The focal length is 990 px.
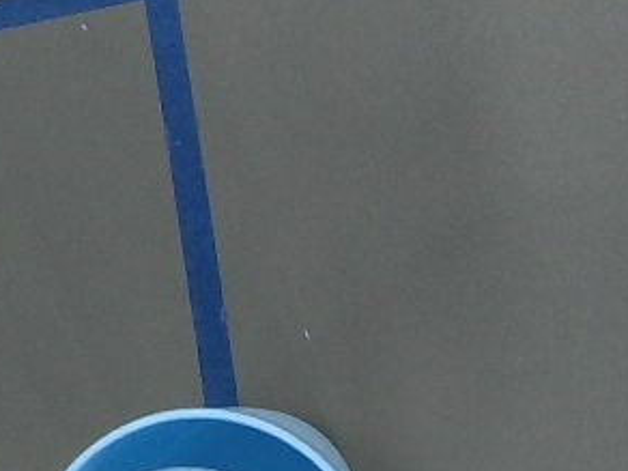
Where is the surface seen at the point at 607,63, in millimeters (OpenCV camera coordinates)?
(82, -49, 283)

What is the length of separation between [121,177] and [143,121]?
0.018 meters

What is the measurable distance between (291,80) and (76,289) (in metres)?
0.090

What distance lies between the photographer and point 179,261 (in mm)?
292

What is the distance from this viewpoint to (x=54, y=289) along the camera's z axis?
296mm

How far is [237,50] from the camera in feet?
0.961

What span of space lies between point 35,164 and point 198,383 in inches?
3.27

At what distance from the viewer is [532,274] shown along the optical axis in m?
0.283

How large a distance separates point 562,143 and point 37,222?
15.6cm

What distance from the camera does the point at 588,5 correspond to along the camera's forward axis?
28.4cm

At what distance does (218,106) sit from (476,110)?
75 millimetres

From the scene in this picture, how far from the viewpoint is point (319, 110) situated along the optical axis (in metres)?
0.290

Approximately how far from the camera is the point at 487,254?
0.284 metres

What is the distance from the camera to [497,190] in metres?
0.284

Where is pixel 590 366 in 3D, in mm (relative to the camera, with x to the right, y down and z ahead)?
(76, 36, 281)

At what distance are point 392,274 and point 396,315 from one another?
0.012 m

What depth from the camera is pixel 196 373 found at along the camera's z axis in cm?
29.1

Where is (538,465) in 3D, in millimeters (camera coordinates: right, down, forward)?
(62, 64, 281)
